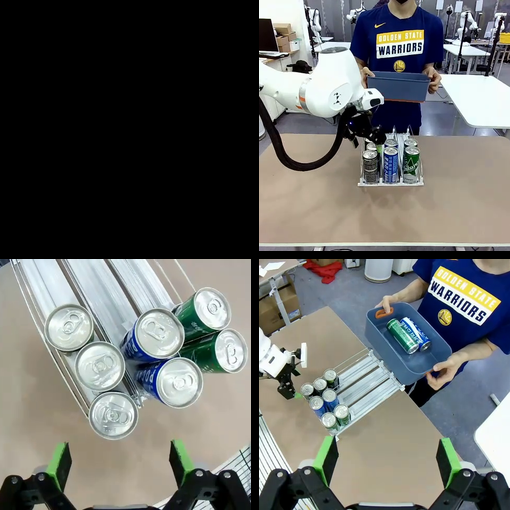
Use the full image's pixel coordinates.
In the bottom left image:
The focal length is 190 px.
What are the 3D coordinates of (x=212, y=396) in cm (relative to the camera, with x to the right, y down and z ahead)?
(17.2, 2.3, 34.4)

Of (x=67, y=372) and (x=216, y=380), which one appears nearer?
(x=67, y=372)

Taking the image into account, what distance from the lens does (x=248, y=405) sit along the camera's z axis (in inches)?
14.18

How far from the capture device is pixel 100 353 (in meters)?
0.188

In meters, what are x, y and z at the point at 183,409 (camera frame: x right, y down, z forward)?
(0.108, 0.047, 0.337)

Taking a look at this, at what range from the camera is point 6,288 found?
28.0cm

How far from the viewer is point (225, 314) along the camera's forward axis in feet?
0.617

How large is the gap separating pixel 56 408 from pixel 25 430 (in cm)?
7.3

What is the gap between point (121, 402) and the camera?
0.625 ft

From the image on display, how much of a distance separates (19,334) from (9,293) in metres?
0.091

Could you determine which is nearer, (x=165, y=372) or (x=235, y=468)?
(x=165, y=372)

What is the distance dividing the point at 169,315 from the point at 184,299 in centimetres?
18.5

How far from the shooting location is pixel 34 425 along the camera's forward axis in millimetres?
300

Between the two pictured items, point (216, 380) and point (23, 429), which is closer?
point (23, 429)

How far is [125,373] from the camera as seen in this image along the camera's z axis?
301 millimetres

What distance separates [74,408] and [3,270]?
32.3cm

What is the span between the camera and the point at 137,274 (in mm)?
310
